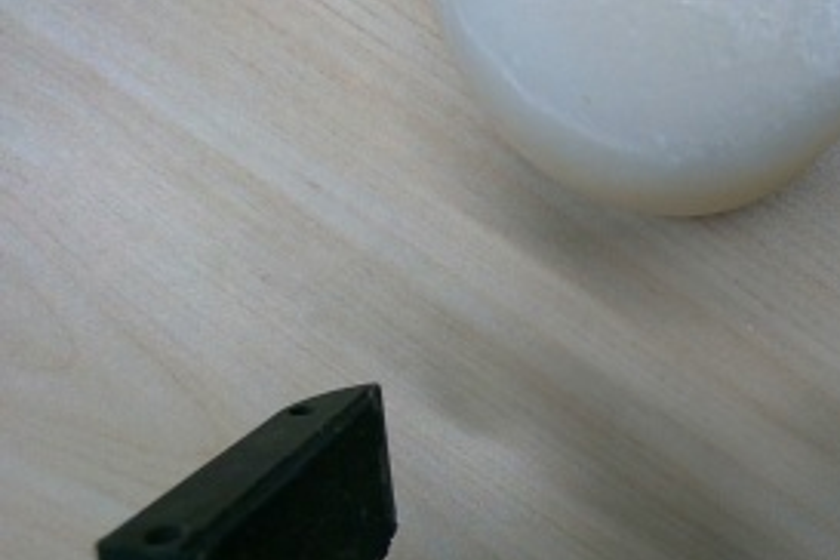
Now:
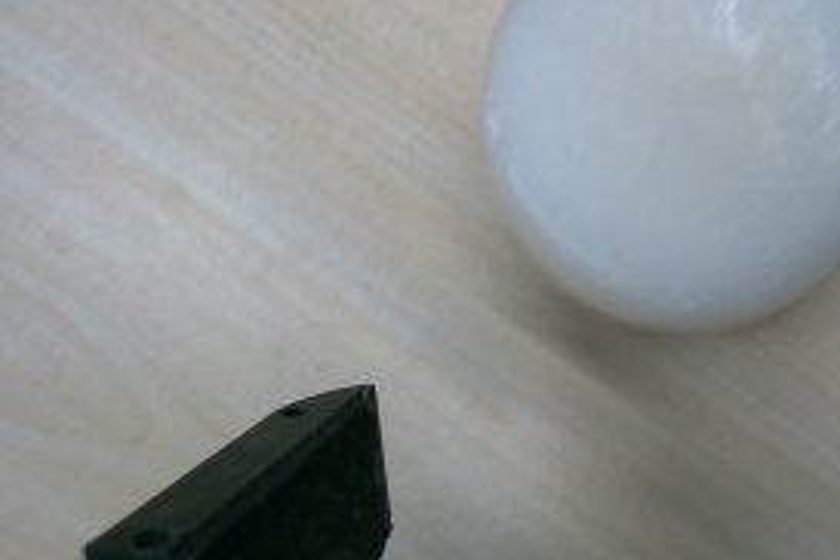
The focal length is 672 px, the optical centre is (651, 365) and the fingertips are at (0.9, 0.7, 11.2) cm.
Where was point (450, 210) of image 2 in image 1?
[404, 92]
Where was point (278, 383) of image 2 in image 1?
[220, 296]
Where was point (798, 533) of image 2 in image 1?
[809, 458]
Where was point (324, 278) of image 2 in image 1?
[265, 175]
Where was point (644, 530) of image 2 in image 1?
[637, 458]
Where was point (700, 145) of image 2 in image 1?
out of view
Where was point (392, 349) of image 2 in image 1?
[346, 255]
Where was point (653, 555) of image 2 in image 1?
[649, 487]
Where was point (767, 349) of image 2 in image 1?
[768, 245]
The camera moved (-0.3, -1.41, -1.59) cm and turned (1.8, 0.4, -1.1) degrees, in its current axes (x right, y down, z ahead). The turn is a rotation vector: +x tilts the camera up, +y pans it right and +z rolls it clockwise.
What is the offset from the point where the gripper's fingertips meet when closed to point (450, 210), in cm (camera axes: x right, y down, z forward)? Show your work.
Same point in image 1: (404, 92)
Lens distortion: small
With the camera's turn undone = (404, 92) rotated by (-1.8, -0.4, 1.1) degrees = (407, 111)
Parallax in y = 111 - 210 = -99 px
Pixels from centre = 111 - 365 = -254 px
Depth = (focal length × move down - pixels from centre × move ahead) / parallax = (672 × (-1.41) - (-254) × (-1.59)) / (-99) = (-947.52 - 403.86) / (-99) = -1351.38 / (-99) = 13.7 cm
Right of the camera = (x - centre x) × depth / focal length = (450 - 651) × 13.7 / 672 = -4.1 cm
Down from the camera = (y - centre y) × depth / focal length = (210 - 365) × 13.7 / 672 = -3.2 cm
From the fingertips = (right, down, depth) - fingertips = (-4.1, -3.2, 13.7) - (0.9, 0.7, 11.2) = (-5.0, -3.9, 2.5) cm
Between the fingers? no
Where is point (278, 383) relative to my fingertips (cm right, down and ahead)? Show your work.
Same point in image 1: (220, 296)
Lens distortion: small
With the camera's turn undone = (220, 296) rotated by (-1.8, -0.4, 1.1) degrees = (216, 309)
Parallax in y = 309 - 383 = -74 px
Pixels from centre = 309 - 365 = -56 px
Depth = (focal length × move down - pixels from centre × move ahead) / parallax = (672 × (-1.41) - (-56) × (-1.59)) / (-74) = (-947.52 - 89.04) / (-74) = -1036.56 / (-74) = 14.0 cm
Right of the camera = (x - centre x) × depth / focal length = (278 - 651) × 14.0 / 672 = -7.8 cm
Down from the camera = (y - centre y) × depth / focal length = (383 - 365) × 14.0 / 672 = 0.4 cm
From the fingertips = (right, down, depth) - fingertips = (-7.8, 0.4, 14.0) - (0.9, 0.7, 11.2) = (-8.7, -0.3, 2.8) cm
Between the fingers? no
